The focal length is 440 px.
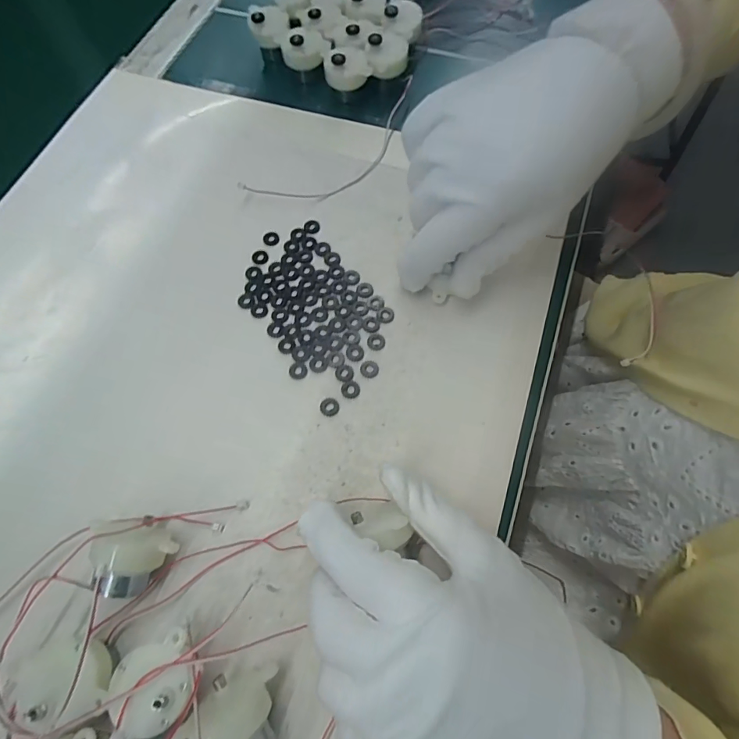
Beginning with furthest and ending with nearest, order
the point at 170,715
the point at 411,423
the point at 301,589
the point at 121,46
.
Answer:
the point at 121,46 > the point at 411,423 > the point at 301,589 > the point at 170,715

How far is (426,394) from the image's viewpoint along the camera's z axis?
0.249m

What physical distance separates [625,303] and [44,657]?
0.479m

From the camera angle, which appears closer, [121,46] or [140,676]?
[140,676]

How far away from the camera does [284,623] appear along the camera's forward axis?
207 millimetres

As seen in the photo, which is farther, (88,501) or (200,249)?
(200,249)

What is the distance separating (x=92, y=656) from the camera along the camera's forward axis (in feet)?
0.608

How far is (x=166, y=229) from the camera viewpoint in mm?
296

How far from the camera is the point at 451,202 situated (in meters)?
0.212

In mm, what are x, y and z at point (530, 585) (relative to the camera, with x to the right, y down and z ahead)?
(66, 89, 180)

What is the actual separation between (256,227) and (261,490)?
172mm

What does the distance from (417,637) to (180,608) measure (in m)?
0.123

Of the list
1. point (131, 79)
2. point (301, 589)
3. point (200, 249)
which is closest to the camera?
point (301, 589)

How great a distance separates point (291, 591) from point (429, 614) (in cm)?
8.3

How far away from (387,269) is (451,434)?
11.2 cm

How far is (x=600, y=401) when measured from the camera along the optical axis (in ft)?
0.981

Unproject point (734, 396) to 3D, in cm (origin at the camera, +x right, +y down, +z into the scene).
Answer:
(17.1, 1.3, 20.5)

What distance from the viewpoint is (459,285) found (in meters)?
0.242

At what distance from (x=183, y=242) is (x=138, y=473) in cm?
15.1

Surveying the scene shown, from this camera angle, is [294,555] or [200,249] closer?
[294,555]

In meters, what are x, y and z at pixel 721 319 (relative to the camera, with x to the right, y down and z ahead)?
(0.179, -0.026, 0.222)

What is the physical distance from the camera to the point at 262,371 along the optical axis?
0.835ft

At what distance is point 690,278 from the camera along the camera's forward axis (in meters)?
0.440
